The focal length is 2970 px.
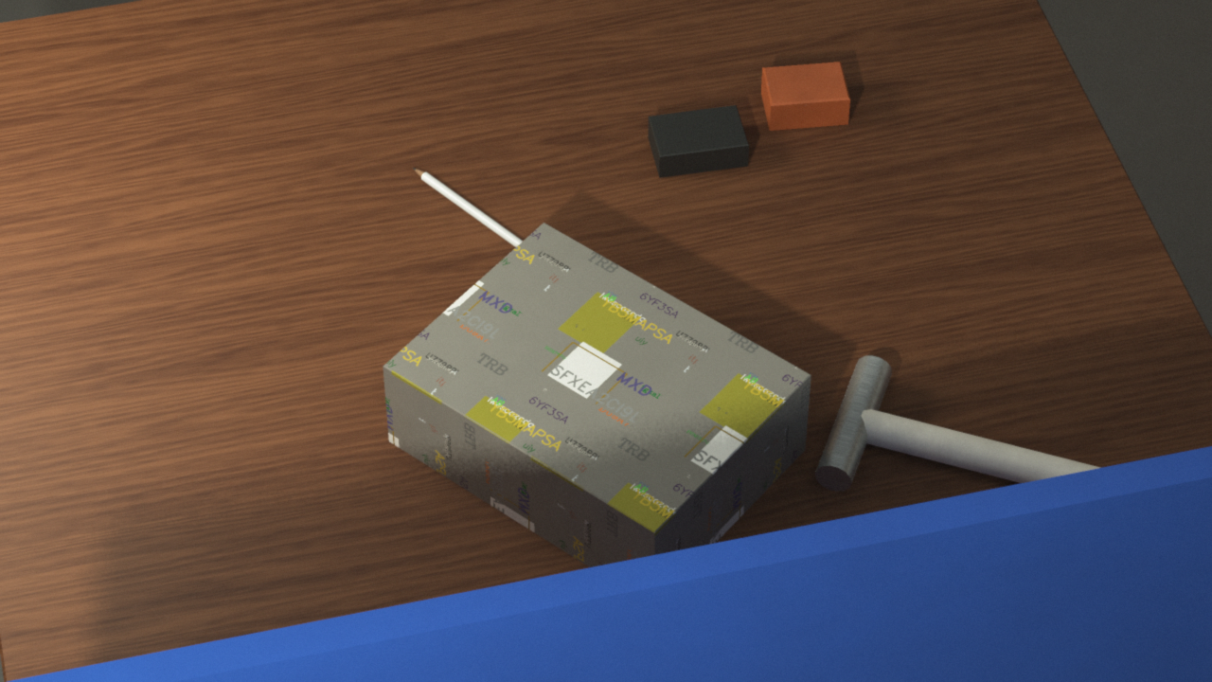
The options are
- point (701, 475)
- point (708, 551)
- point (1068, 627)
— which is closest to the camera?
point (708, 551)

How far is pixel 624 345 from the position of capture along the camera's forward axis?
2.095 m

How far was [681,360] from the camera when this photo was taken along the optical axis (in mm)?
2086

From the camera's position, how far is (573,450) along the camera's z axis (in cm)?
203.0

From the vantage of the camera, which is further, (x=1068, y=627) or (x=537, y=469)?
(x=537, y=469)

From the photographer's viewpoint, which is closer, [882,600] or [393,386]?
[882,600]

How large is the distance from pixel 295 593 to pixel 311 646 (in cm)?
56.4

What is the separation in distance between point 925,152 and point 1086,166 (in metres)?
0.126

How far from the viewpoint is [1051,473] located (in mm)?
2096

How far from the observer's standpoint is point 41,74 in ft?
7.884

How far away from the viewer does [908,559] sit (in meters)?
1.554

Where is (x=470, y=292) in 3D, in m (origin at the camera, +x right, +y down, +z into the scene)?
(-0.097, -0.035, 2.129)

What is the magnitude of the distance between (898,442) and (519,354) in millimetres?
278

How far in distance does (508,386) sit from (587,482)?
0.102 metres

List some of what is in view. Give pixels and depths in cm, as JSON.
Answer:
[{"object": "block", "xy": [805, 96], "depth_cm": 234.4}]

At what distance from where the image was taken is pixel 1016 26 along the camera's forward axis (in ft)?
8.015

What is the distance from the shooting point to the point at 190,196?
231.0 cm

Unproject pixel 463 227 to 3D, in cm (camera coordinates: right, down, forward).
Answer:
(-11.0, -8.7, 228.8)
